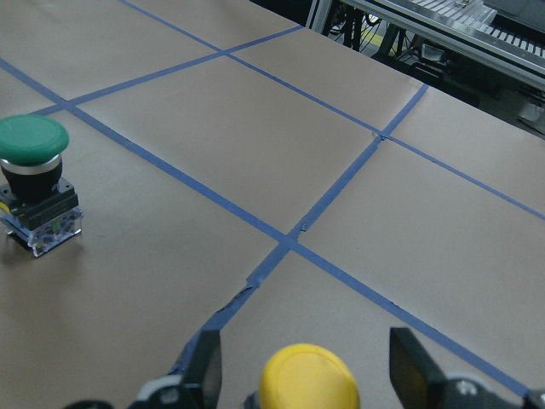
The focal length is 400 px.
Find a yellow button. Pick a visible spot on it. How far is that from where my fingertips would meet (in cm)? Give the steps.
Where the fingertips would meet: at (303, 348), depth ≈ 16.0 cm
Yellow button: at (303, 377), depth ≈ 14.0 cm
Ahead = object depth - fingertip depth = 14.0 - 16.0 = -2.0 cm
Right of the fingertips ≈ -0.2 cm
Down from the fingertips ≈ 0.3 cm
Total distance = √(ahead² + right² + down²) = √((-2.0)² + (-0.2)² + 0.3²) = 2.0 cm
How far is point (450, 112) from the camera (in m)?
0.570
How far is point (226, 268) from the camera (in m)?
0.266
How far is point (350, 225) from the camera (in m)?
0.332
